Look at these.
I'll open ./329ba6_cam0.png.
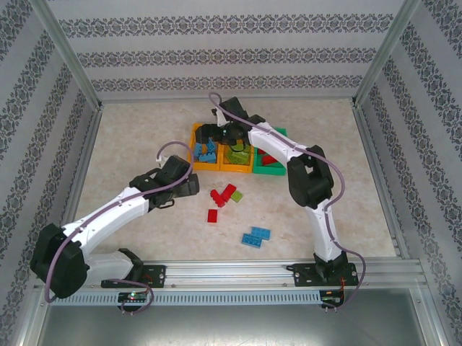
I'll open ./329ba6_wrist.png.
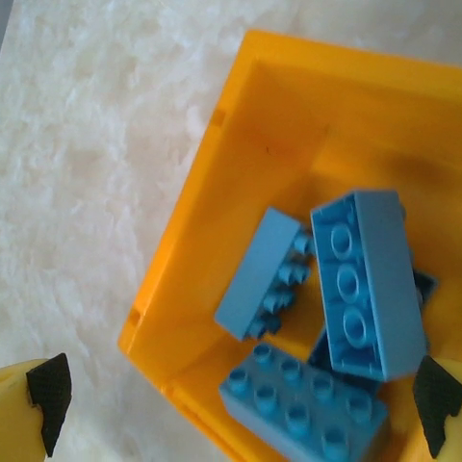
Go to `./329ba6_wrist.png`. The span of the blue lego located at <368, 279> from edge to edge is 3.4 centimetres.
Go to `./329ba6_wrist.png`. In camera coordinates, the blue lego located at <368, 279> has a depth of 13.3 centimetres.
